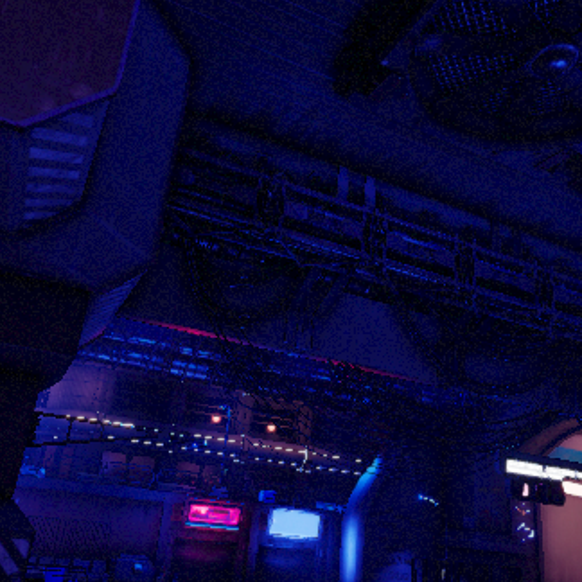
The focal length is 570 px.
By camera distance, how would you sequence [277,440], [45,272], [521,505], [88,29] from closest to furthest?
[88,29]
[45,272]
[521,505]
[277,440]

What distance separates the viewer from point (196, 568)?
32206mm

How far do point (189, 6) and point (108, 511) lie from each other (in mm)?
27488

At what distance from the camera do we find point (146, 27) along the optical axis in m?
10.1

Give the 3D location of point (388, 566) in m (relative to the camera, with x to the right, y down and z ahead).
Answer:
(5.79, 16.56, 34.81)

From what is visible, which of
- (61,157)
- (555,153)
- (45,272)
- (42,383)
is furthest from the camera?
(555,153)

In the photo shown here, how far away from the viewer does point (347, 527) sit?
34.6 meters

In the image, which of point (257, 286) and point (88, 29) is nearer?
point (88, 29)

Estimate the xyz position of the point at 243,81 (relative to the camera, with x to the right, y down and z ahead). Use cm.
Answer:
(-104, -444, 1217)

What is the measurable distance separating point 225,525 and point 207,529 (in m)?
1.09

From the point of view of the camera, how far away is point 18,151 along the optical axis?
5.76 metres

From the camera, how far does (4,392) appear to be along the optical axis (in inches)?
354

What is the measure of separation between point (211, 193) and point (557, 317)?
918 centimetres

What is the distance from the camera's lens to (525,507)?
36.9m

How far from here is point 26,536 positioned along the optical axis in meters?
8.16

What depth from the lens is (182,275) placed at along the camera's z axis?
14.5 m

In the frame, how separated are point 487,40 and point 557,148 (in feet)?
10.1

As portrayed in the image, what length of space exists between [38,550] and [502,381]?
2419cm

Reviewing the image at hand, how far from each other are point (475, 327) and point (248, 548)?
22.2 metres

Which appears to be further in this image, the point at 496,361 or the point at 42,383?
the point at 496,361

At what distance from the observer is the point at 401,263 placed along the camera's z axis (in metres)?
13.1

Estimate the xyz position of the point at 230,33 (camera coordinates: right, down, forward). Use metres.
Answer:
(-1.18, -4.93, 10.94)

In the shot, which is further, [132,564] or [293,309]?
[132,564]
